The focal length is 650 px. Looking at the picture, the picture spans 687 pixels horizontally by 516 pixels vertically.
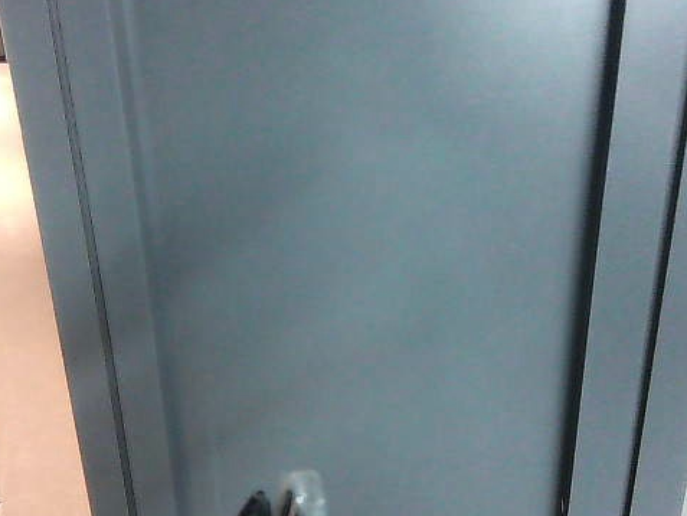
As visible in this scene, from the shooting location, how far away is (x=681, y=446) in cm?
32.2

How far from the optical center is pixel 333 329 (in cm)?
32.2

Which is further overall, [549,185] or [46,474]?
[46,474]

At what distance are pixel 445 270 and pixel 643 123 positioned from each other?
10.2 cm

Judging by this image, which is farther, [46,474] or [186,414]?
[46,474]

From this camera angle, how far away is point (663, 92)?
256 mm

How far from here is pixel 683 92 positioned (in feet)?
0.835

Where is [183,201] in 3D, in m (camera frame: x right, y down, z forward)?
(-0.075, -0.027, 0.304)

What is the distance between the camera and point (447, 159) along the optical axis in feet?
0.928

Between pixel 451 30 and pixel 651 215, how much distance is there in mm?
114

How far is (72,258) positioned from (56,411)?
1882 millimetres

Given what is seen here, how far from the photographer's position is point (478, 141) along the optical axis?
278 millimetres

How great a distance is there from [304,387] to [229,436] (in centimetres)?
5.4

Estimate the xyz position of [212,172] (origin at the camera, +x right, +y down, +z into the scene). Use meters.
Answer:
(-0.060, -0.039, 0.298)

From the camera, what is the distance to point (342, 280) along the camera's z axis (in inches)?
12.24

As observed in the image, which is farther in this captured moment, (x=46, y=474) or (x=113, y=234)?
(x=46, y=474)

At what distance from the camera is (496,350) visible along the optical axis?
12.49 inches
